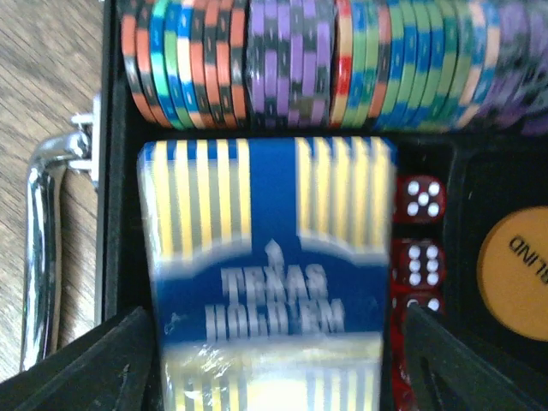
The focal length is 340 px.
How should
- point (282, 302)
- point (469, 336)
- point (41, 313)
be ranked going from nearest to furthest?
point (469, 336) < point (282, 302) < point (41, 313)

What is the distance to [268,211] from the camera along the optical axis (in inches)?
3.44

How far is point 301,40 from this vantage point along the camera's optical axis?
88mm

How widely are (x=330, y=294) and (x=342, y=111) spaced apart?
53 millimetres

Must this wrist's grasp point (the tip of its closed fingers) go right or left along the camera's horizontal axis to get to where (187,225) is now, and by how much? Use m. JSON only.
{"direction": "left", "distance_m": 0.023}

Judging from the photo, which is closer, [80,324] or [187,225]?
[187,225]

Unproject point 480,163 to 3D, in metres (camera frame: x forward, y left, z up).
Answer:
(0.123, -0.077, 0.015)

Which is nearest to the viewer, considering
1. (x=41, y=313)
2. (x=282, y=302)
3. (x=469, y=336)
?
(x=469, y=336)

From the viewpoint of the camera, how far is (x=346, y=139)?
8.9cm

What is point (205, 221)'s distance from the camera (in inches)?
3.40

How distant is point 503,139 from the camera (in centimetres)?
10.9

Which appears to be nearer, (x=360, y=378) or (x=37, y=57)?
(x=360, y=378)

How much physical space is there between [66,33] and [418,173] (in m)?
0.149

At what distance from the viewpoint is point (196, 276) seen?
0.291 ft

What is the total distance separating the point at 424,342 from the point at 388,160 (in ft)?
0.154

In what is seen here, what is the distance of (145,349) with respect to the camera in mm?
90

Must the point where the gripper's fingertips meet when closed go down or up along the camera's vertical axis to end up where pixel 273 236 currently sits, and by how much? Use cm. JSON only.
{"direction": "up", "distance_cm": 2.6}

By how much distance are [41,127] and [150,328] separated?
0.096m

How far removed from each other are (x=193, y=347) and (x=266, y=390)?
2.5cm

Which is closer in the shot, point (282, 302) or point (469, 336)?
point (469, 336)

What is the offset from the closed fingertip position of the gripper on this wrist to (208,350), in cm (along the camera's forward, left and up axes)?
(-0.3, 1.9, -0.6)

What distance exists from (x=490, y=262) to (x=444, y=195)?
0.113 feet

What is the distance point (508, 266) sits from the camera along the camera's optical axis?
0.398 feet

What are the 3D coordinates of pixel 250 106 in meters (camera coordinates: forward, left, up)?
(0.097, 0.006, 0.029)

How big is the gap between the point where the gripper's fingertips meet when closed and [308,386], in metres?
0.020

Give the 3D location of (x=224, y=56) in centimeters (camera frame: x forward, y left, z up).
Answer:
(8.9, 1.3, 4.0)

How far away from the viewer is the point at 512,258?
0.121 meters
